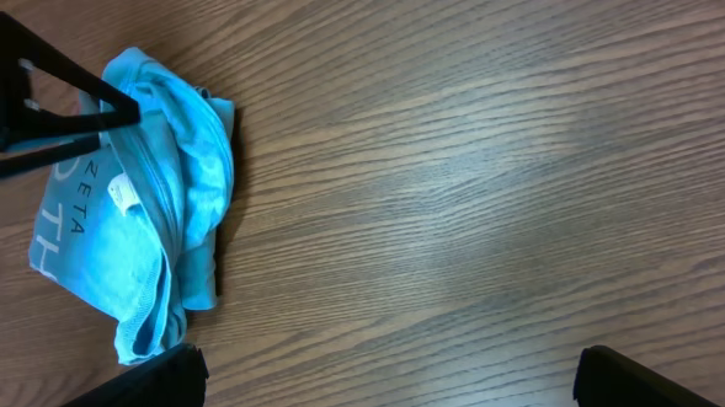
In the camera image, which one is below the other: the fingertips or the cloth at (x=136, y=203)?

The fingertips appear below the cloth at (x=136, y=203) in the camera image.

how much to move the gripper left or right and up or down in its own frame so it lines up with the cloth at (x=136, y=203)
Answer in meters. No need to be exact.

You'd move 0.19 m left and 0.04 m down.

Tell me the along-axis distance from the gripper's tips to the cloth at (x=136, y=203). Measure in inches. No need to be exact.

The cloth at (x=136, y=203) is 8 in ahead.

